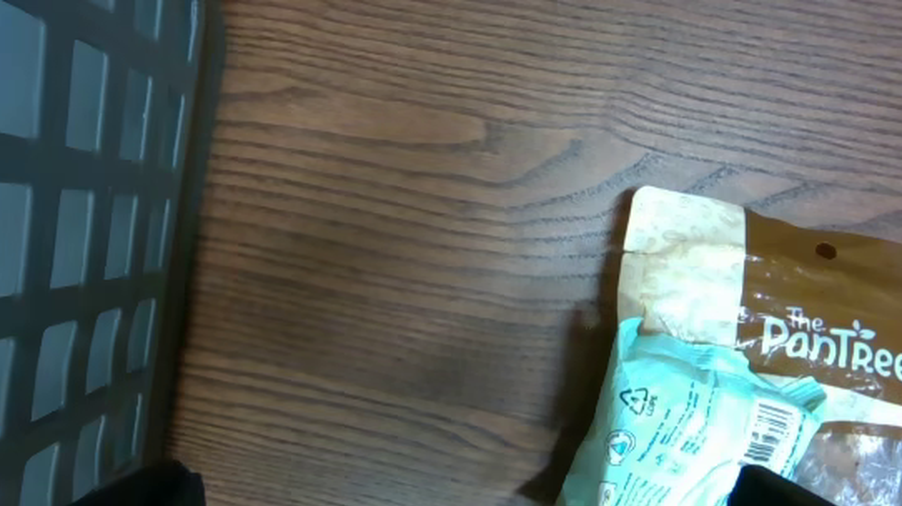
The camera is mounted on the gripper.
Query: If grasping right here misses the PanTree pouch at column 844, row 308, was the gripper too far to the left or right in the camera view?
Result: left
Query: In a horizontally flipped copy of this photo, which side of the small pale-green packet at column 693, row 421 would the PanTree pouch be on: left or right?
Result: left
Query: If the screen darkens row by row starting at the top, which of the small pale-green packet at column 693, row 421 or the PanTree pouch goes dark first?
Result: the PanTree pouch
